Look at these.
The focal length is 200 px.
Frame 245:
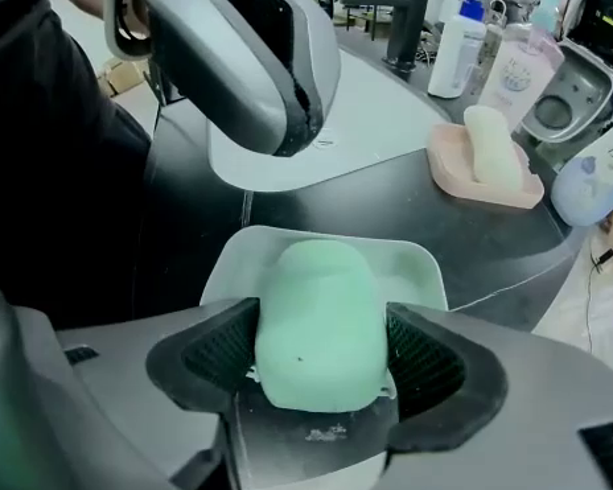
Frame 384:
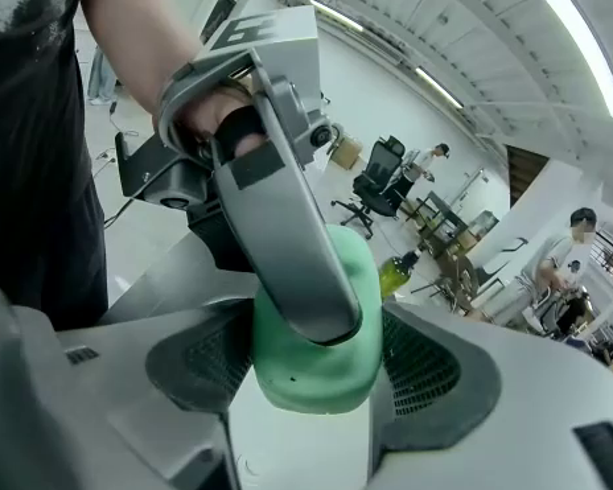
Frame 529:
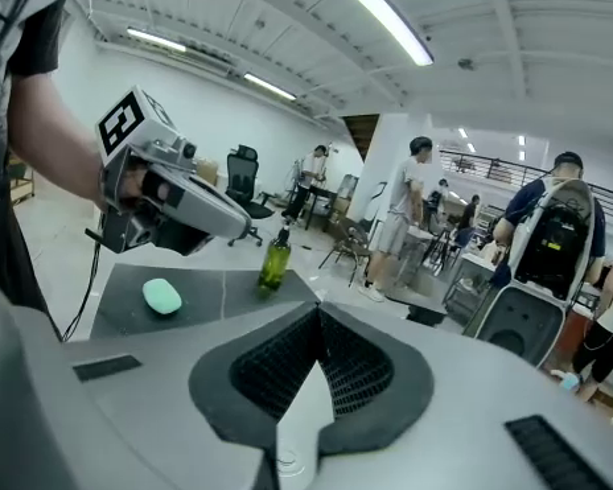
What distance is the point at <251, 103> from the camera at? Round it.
approx. 412 centimetres
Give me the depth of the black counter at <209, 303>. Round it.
approx. 39 centimetres
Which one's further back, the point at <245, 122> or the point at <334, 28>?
the point at <245, 122>
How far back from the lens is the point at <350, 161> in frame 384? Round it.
approx. 409 centimetres
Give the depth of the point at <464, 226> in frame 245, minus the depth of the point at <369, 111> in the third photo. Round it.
-310 centimetres
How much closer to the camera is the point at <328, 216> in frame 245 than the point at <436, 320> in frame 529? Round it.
11 centimetres
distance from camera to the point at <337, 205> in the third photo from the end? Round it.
approx. 16 centimetres
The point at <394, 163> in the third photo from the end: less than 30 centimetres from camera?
yes
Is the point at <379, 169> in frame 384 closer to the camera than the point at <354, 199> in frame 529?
yes
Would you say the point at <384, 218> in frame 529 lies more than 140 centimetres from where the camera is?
yes
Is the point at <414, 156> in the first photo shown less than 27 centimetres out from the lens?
yes
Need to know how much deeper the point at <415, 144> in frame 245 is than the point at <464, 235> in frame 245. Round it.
approx. 4 centimetres
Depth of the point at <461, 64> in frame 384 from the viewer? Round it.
approx. 184 centimetres
